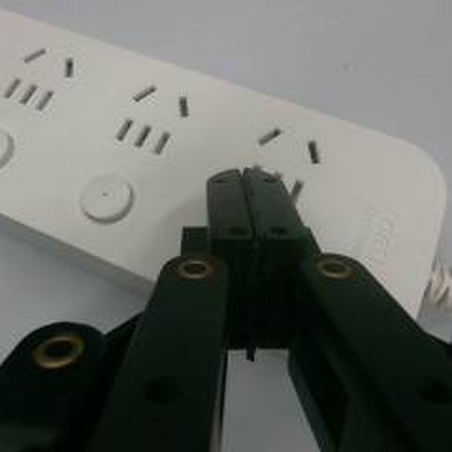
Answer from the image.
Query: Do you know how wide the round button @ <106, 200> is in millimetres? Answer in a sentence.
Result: I'd say 14 mm.
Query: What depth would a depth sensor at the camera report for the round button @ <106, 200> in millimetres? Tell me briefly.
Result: Somewhere near 115 mm.
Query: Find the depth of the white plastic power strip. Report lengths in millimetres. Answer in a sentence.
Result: The depth is 125 mm.
